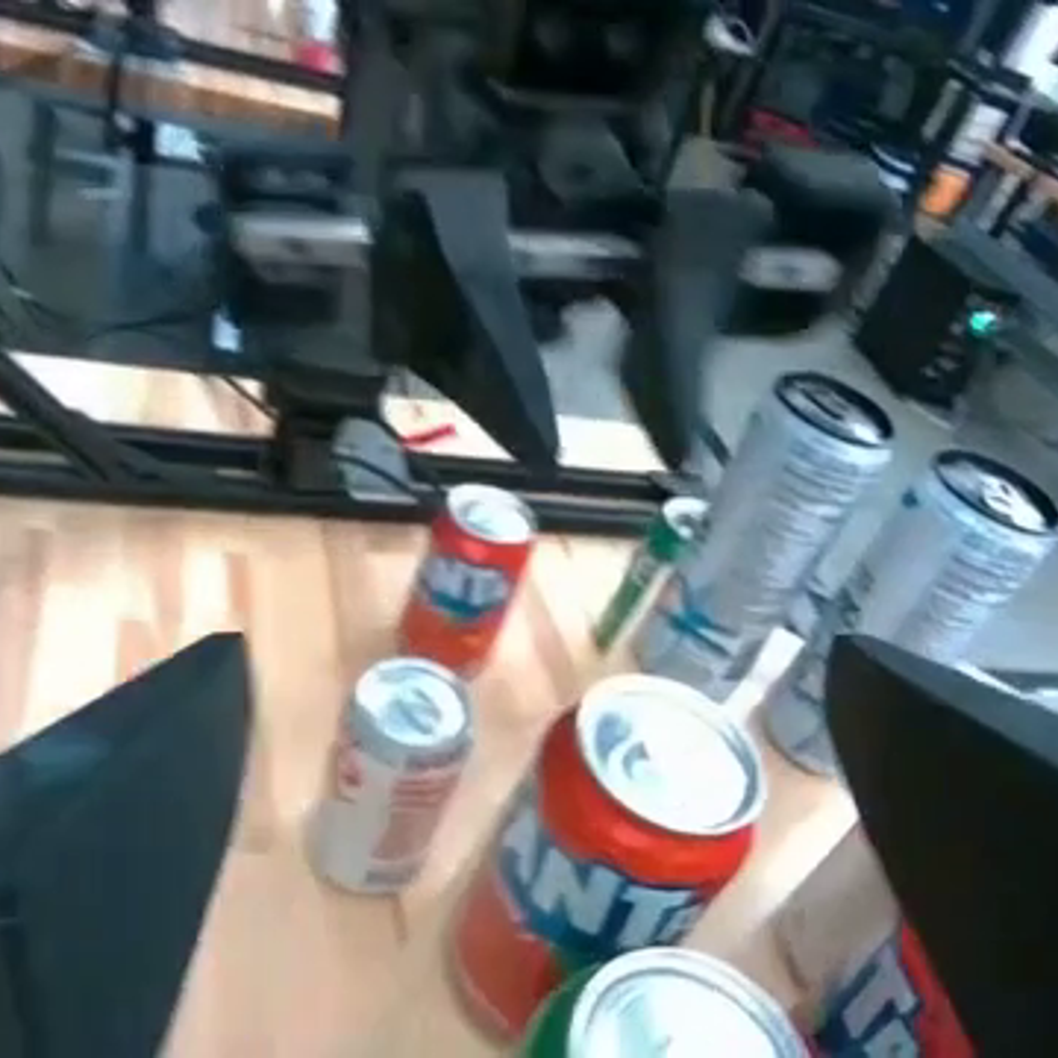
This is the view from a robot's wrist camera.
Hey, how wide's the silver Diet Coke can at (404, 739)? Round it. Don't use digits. Six centimetres.
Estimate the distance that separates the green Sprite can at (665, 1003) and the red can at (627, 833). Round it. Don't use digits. Five centimetres.
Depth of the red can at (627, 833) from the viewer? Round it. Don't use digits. Twenty-five centimetres.
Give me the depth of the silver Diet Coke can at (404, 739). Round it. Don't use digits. Forty-three centimetres.
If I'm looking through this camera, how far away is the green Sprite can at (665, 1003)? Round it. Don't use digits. Twenty centimetres.
